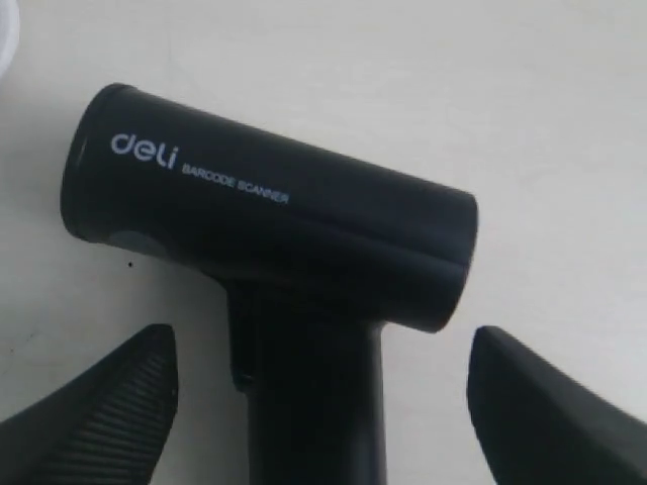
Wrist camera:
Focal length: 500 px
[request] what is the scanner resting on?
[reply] the scanner is lying on a plain, light-coloured surface.
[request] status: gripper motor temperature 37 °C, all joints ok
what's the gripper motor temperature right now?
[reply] the gripper motor temperature is 37 °c.
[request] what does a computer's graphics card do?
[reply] it handles the work of drawing images and video for the screen.
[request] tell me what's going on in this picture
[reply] a black deli barcode scanner is lying on a plain, pale surface, with its handle pointing toward the bottom of the view. two dark gripper fingers reach in from the lower corners, one on each side of the handle. part of a white rounded object shows at the top left edge.
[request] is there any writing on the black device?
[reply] yes, there is
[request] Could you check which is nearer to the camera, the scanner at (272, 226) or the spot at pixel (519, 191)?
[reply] scanner at (272, 226)
